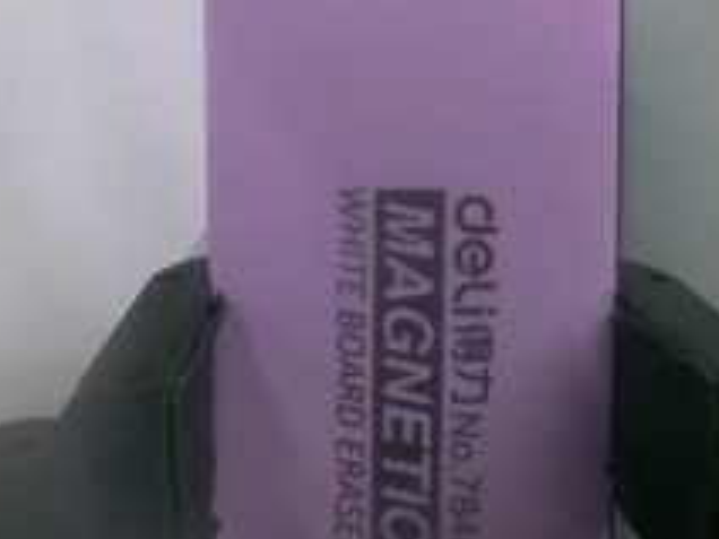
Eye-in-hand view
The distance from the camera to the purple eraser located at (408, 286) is 80mm.
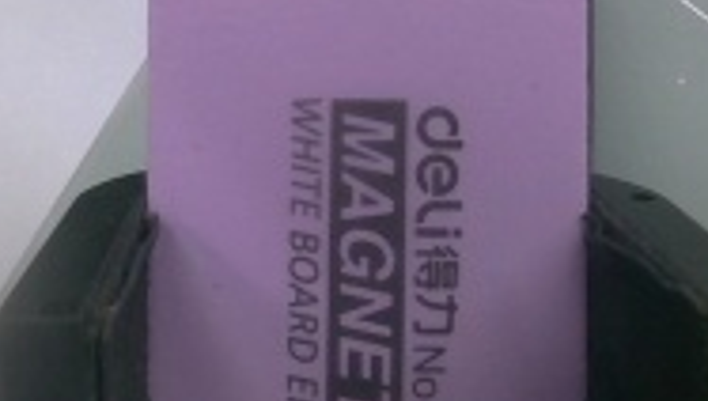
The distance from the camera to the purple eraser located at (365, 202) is 80mm.
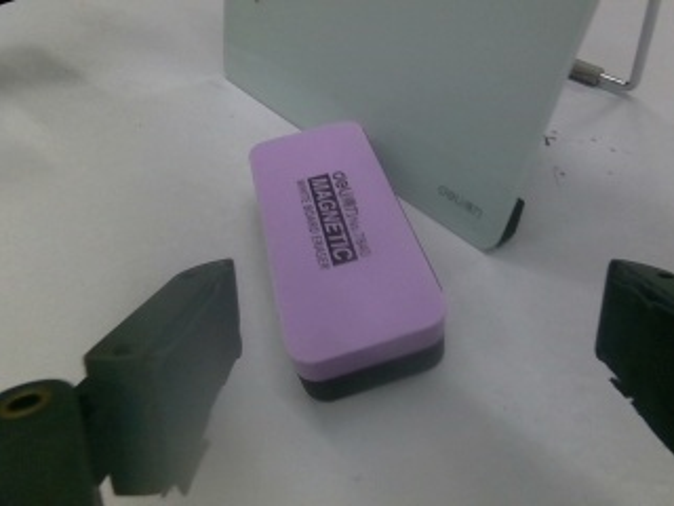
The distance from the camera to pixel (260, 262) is 193mm.
